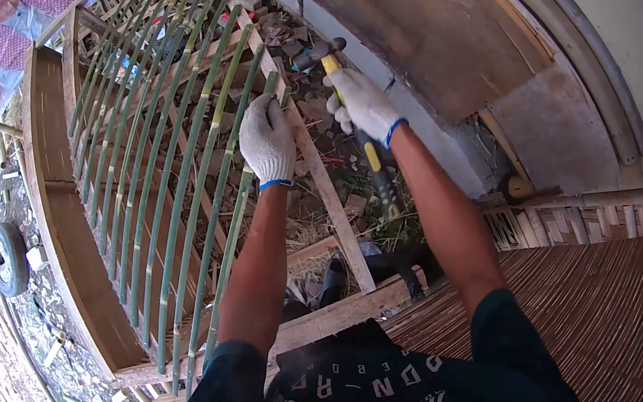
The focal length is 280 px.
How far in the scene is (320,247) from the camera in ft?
4.148

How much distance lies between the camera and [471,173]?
1.054 meters

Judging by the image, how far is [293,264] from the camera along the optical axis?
1239 mm

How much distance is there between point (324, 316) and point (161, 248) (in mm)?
1051

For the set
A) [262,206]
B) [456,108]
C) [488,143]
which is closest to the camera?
[262,206]

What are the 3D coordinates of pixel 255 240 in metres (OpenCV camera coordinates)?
(-0.090, 0.054, 0.369)

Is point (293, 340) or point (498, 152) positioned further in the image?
point (498, 152)

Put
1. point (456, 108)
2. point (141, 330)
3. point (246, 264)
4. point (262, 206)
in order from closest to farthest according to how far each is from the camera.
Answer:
1. point (246, 264)
2. point (262, 206)
3. point (141, 330)
4. point (456, 108)

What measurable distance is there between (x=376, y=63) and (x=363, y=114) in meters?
0.841

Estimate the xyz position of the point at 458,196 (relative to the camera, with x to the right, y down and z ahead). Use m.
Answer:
(0.186, -0.008, 0.341)

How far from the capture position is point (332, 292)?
4.171 feet

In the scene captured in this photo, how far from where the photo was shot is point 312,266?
124.6 centimetres

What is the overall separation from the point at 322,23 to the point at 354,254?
1.133 metres

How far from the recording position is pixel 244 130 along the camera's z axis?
0.408m

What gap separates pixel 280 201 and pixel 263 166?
2.42 inches

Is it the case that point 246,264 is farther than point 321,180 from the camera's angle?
No

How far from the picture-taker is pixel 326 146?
4.191 feet

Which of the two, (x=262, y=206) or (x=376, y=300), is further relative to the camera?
(x=376, y=300)

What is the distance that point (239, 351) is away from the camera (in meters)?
0.245

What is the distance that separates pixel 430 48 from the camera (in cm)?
76.6

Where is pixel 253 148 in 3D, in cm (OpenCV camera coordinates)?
(-10.3, -8.1, 41.0)

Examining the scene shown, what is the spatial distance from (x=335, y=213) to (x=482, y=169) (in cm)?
88.7

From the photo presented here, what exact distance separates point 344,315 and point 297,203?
2.651 ft
